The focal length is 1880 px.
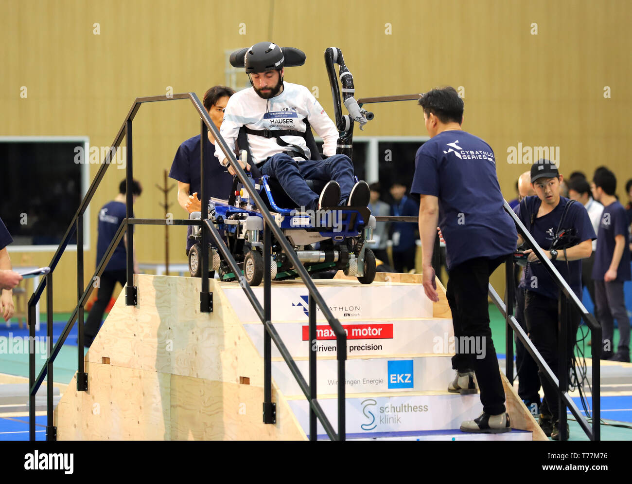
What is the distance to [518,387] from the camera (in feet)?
47.3

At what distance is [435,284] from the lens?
11147 mm

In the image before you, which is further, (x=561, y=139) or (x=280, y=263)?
(x=561, y=139)

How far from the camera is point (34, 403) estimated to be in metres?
13.4

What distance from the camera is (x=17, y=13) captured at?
100ft

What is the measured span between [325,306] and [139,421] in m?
3.82

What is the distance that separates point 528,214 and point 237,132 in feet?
8.90

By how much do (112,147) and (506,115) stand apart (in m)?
21.2

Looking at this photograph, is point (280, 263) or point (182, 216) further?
point (182, 216)

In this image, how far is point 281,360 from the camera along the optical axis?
1075cm

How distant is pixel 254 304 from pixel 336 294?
122cm

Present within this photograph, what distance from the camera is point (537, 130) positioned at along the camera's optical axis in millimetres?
33990

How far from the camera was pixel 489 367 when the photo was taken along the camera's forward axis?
1017 cm

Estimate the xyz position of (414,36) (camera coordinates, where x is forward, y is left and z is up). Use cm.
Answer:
(3291, -172, 359)

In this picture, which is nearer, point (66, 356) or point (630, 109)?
point (66, 356)

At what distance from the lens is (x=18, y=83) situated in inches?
1205

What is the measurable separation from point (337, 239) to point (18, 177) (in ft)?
65.6

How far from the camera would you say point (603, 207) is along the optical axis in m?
22.6

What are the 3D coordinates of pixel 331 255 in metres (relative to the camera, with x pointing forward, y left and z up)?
(12.02, -0.10, -0.09)

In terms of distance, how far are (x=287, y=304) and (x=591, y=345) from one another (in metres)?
2.34

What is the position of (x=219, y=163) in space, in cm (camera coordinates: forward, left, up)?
(1391, 71, 58)
